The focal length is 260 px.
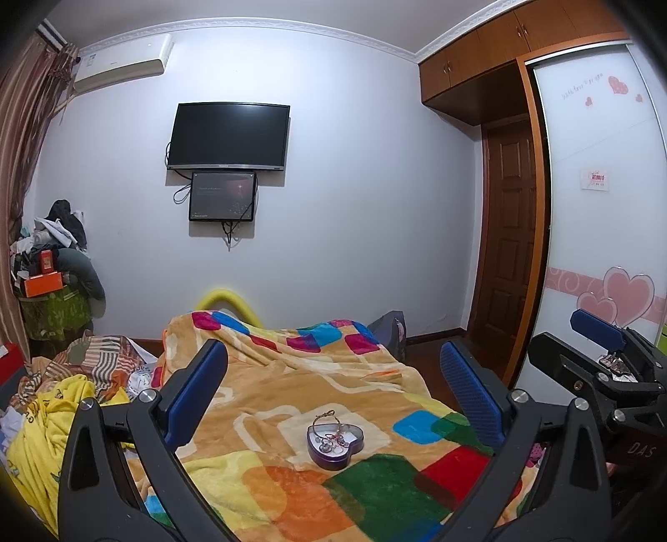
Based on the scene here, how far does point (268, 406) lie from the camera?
0.475 metres

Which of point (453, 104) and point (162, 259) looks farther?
point (453, 104)

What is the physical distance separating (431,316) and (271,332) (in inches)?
62.58

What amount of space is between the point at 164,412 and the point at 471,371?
117 millimetres

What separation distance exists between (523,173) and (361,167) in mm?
1329

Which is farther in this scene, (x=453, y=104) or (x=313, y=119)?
(x=453, y=104)

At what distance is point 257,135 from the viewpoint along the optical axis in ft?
4.429

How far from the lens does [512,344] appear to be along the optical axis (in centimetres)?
164.1

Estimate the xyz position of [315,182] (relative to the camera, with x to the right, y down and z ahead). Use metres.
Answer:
(-0.121, -0.557, 1.595)

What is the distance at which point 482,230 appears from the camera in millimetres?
2010

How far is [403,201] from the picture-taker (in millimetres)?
1825

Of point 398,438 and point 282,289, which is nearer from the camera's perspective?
point 398,438

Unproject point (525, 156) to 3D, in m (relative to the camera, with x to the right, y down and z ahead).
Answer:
(1.522, -0.897, 1.481)

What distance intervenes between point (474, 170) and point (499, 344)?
5.197 ft

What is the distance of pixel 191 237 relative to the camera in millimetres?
1400

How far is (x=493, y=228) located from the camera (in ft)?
6.225

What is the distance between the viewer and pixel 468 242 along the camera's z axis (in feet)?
6.964
